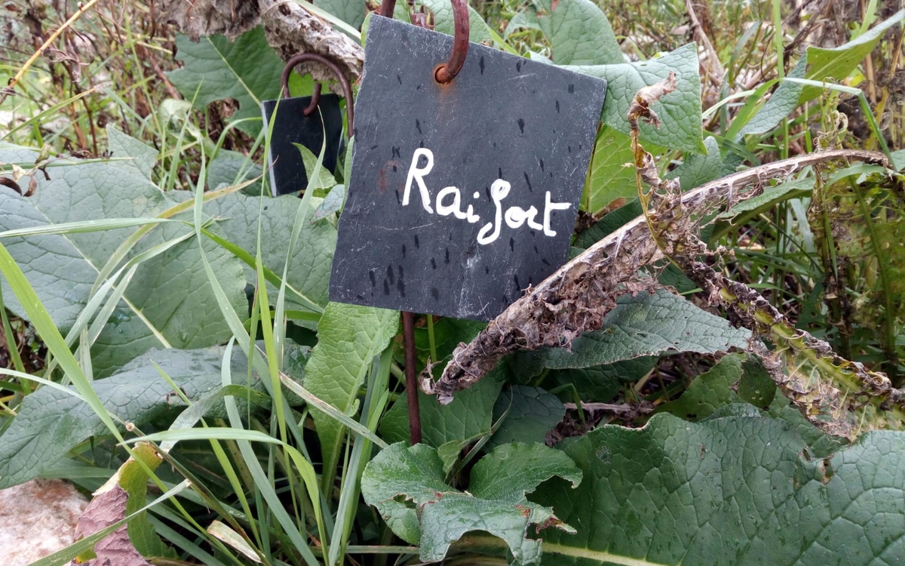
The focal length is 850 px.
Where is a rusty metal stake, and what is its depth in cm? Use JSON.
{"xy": [411, 377], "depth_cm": 36.2}
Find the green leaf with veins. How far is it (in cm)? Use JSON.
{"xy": [648, 332], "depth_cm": 34.9}
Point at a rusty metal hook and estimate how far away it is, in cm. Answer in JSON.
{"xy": [317, 85], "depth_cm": 47.8}
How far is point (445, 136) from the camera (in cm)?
34.2
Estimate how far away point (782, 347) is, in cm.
33.0
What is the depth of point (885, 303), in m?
0.410
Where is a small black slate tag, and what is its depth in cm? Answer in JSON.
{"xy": [461, 176], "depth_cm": 34.6}
